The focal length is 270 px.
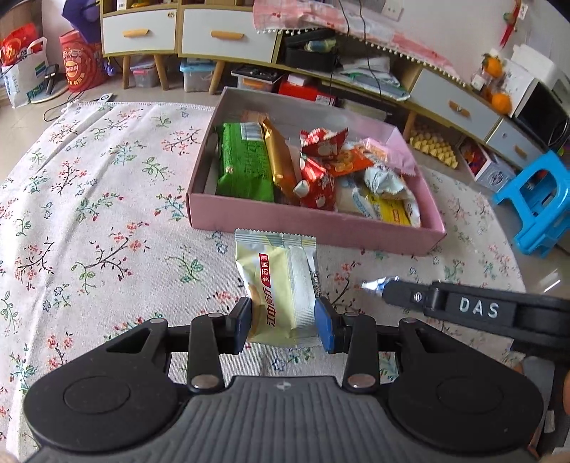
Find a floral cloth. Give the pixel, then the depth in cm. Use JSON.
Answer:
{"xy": [89, 214], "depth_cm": 20.4}

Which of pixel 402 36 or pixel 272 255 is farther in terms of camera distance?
pixel 402 36

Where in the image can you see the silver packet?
(374, 285)

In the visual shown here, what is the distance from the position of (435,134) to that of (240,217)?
1.317 metres

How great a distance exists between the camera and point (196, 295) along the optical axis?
7.49 inches

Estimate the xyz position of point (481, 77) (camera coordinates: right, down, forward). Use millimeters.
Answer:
(829, -687, 701)

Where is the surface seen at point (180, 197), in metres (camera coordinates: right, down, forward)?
(-0.097, -0.042, 0.236)

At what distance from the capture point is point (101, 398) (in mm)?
44

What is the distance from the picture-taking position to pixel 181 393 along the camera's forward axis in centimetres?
5.6

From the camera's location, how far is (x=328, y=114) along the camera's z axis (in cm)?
32.4

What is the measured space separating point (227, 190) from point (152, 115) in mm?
200

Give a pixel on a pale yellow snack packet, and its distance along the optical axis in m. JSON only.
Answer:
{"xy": [276, 290], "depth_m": 0.160}

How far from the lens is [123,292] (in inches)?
6.94

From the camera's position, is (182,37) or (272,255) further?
(182,37)

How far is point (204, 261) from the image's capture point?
0.206m

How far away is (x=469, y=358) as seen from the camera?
60 millimetres

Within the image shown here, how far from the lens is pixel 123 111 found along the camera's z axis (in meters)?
0.297

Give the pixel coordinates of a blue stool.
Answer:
[538,207]

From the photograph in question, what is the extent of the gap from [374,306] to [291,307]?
4.05 inches

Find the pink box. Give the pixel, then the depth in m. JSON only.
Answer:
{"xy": [314, 223], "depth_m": 0.217}

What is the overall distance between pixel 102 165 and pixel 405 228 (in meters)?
0.320

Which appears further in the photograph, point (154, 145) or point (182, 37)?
point (182, 37)
